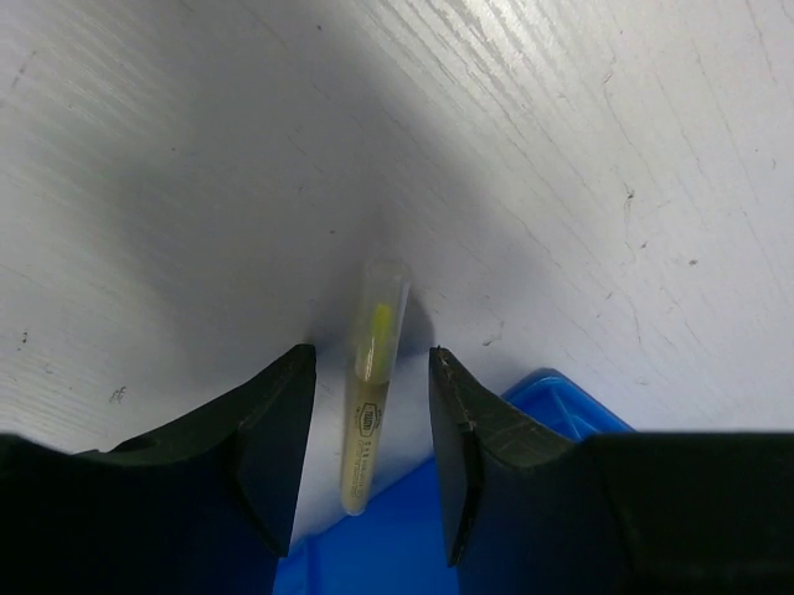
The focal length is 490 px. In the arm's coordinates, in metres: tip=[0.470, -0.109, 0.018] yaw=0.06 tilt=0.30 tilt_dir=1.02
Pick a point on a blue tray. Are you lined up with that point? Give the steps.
Blue tray: pixel (387, 550)
Going straight down, the gripper lands at: (370, 357)
Error right in the image ≈ 0.000 m
Error up in the image ≈ -0.080 m
Image right, in the arm's axes = (cos(yaw), sin(yaw)) = (cos(0.06), sin(0.06)) = (0.998, 0.060)
Image up, in the arm's axes = (-sin(yaw), cos(yaw)) = (-0.060, 0.998)
Move = error right * image right + error up * image up = 0.000 * (0.998, 0.060) + (-0.080) * (-0.060, 0.998) = (0.005, -0.080) m
Goal = tip + move = (0.470, -0.109) + (0.005, -0.080) = (0.475, -0.189) m
Distance to move = sqrt(0.005^2 + (-0.080)^2) = 0.080 m
Lined up (within 0.02 m)? 0.080 >= 0.02, so no
